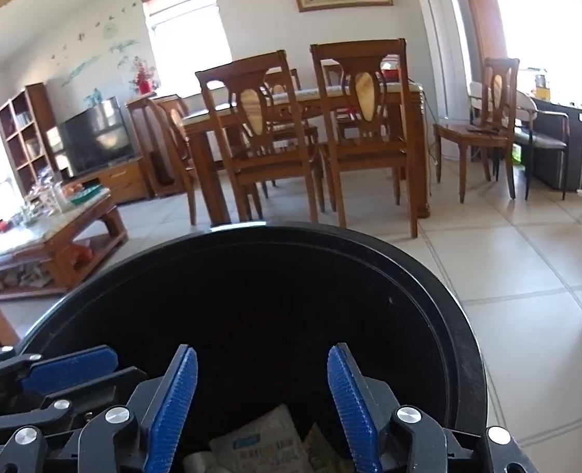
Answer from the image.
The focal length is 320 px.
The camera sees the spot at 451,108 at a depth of 8.5 ft.
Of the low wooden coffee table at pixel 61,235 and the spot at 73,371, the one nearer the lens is the spot at 73,371.
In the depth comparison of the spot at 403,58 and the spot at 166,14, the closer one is the spot at 403,58.
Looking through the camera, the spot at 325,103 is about 4.4 ft away.
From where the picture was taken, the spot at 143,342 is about 0.8 ft away.
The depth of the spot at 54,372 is 0.4 ft.
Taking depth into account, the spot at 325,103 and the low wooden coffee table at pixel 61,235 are 5.4 ft apart.
